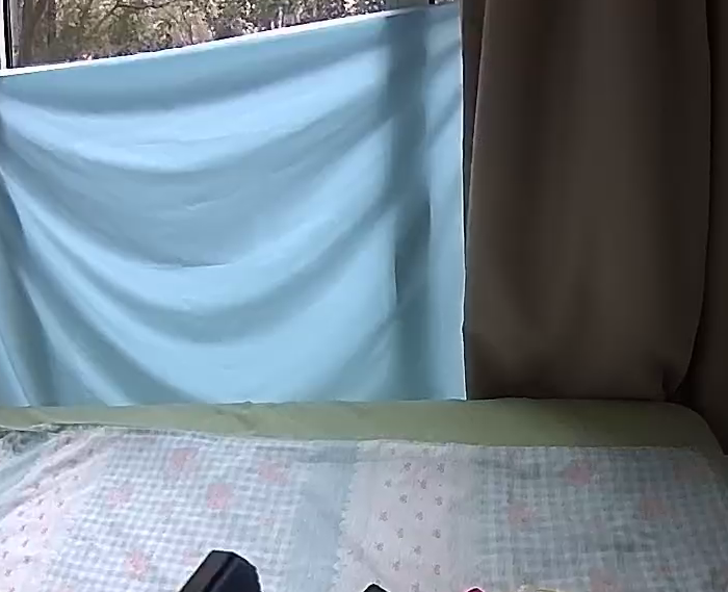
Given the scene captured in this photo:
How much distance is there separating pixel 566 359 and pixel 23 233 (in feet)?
3.924

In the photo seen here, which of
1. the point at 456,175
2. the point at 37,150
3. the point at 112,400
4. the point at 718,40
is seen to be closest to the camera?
the point at 718,40

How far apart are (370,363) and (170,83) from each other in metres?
0.696

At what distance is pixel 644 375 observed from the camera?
95.2cm

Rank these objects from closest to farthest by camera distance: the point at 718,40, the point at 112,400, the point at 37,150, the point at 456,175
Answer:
1. the point at 718,40
2. the point at 456,175
3. the point at 37,150
4. the point at 112,400

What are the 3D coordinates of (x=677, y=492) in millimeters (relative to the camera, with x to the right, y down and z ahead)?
(416, 263, 755)

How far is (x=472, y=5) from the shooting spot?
0.834m

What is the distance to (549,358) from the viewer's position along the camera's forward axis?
0.994m

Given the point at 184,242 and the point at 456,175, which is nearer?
the point at 456,175

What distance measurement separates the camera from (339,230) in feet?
3.958

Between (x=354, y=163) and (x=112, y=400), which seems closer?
(x=354, y=163)

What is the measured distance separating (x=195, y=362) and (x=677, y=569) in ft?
3.458

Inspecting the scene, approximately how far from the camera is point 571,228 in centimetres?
89.0

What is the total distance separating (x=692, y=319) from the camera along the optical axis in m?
0.901

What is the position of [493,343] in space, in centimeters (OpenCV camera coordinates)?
(21.2, 7.8, 103.2)

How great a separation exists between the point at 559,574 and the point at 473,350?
456 millimetres

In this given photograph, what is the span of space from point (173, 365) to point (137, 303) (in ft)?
0.524

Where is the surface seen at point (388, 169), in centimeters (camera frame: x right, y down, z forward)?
(3.8, -22.9, 114.7)

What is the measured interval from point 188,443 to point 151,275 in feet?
1.437

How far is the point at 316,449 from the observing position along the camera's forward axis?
0.955 metres

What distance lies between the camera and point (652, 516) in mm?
727

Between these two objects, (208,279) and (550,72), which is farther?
(208,279)

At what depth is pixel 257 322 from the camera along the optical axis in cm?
130.8
